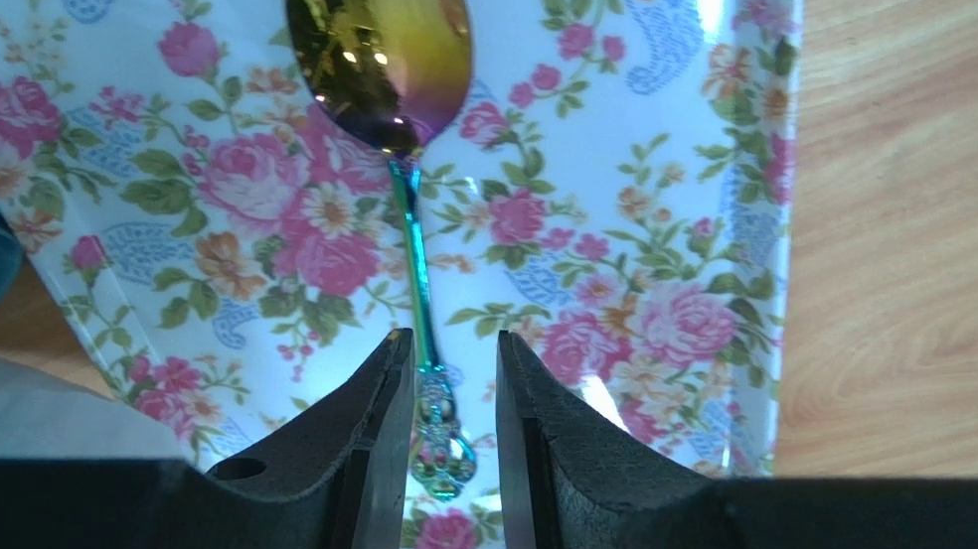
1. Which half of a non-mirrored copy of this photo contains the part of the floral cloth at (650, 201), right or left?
right
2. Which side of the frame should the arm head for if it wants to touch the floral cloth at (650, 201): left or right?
right
